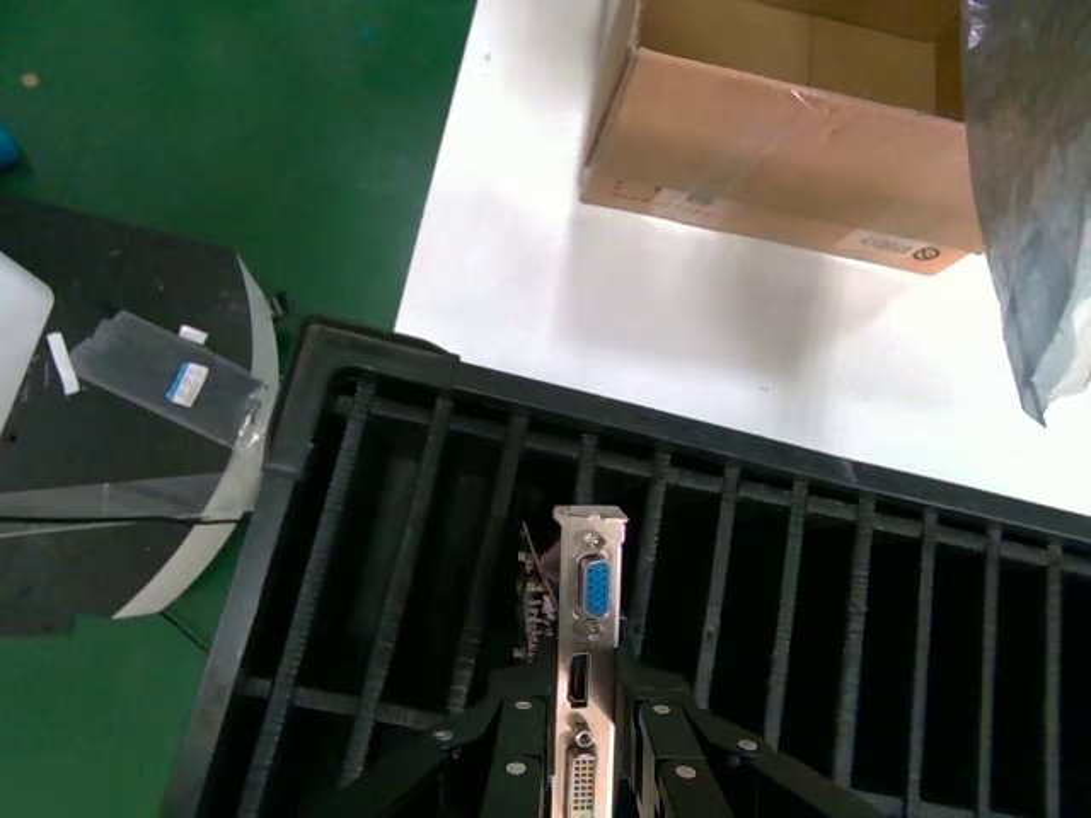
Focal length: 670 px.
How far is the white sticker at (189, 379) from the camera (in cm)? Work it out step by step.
Physical size ≈ 5.8 cm
Edge pixels: (177, 404), (197, 364)
Size in pixels = √((197 - 177)² + (404 - 364)²) = 45 px
Depth = focal length · physical size / size in pixels = 670 · 5.8 / 45 = 86.4 cm
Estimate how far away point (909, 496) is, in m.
0.348
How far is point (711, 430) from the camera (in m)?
0.346
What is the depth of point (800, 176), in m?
0.444
